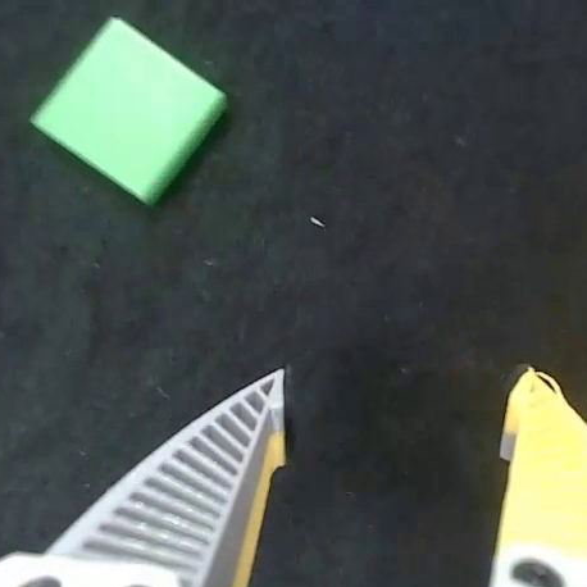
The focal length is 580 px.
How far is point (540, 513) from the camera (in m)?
0.09
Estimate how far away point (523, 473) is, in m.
0.10
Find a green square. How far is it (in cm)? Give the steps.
Location: (128, 108)
Endpoints: (70, 67), (193, 155)
Apparent span = √((193 − 70)² + (155 − 67)²) = 151 px
Actual span ≈ 3.8 cm
Depth = focal length × actual span ÷ apparent span = 580 × 3.8 ÷ 151 = 14.6 cm
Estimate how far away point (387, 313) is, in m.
0.16
